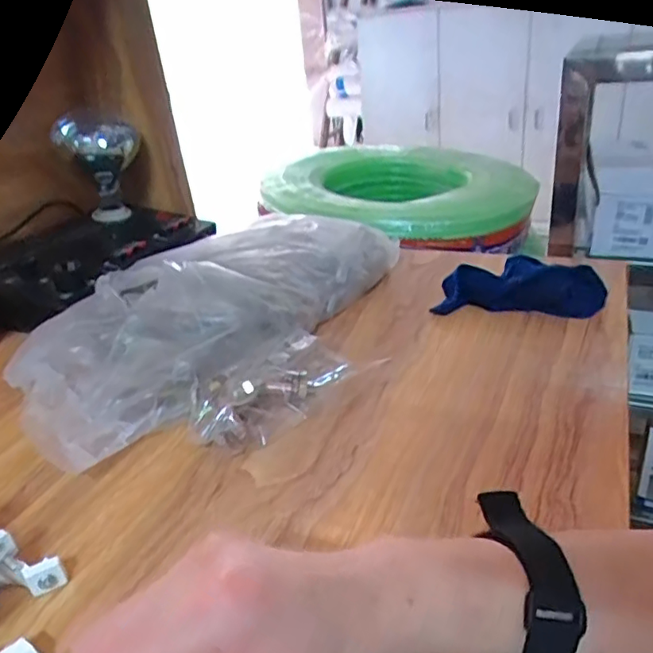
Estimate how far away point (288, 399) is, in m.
0.48
